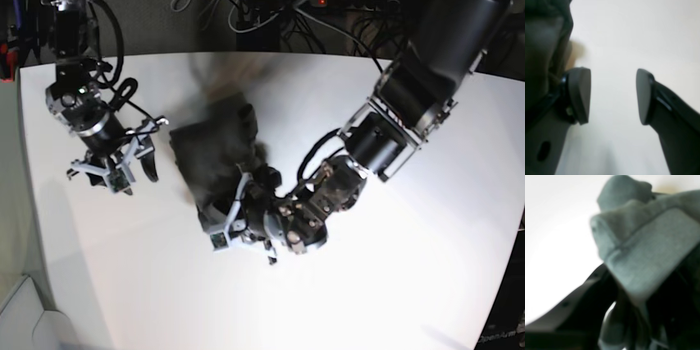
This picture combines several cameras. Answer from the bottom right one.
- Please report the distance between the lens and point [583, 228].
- roughly 133 millimeters
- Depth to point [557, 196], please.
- roughly 136 millimeters
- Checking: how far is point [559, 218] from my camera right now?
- roughly 138 millimeters
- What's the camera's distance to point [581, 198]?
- roughly 130 millimeters
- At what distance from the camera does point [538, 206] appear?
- roughly 143 millimeters
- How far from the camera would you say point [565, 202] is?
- roughly 134 millimeters
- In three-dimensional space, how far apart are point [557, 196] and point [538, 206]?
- roughly 22 millimeters
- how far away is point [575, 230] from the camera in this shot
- roughly 135 millimeters
